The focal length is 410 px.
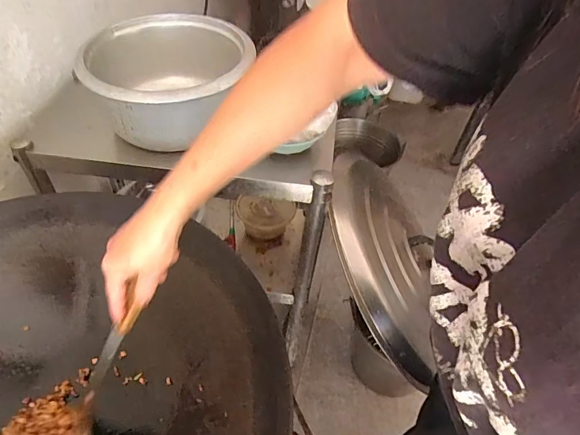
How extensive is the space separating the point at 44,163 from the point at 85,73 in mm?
202

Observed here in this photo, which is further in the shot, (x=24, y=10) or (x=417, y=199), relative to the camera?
(x=417, y=199)

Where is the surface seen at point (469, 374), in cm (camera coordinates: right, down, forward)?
(10.2, 9.1, 24.1)

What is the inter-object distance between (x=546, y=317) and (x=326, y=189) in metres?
0.497

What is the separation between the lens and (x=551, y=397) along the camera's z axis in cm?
18.8

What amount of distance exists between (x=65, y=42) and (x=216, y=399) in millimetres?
932

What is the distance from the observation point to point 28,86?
30.80 inches

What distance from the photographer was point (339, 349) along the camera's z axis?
132.5cm

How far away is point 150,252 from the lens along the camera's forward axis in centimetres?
38.1

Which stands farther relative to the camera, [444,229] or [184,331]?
[184,331]

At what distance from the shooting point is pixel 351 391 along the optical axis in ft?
4.020

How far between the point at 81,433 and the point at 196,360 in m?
0.171

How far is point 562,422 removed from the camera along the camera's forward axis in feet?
0.603

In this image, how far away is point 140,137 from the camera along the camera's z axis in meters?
0.690

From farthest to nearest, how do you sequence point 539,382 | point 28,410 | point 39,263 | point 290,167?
point 290,167
point 39,263
point 28,410
point 539,382

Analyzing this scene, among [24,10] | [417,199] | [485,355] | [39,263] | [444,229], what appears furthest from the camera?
[417,199]

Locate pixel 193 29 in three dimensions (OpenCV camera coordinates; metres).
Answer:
(-0.190, -0.355, 0.795)

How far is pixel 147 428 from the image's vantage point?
0.487 m

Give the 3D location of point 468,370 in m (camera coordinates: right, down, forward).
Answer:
(0.102, 0.090, 0.243)

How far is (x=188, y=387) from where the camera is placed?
49.7cm

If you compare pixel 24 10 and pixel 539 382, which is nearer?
pixel 539 382

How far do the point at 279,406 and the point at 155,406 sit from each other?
0.196 metres

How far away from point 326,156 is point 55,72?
59.8 centimetres
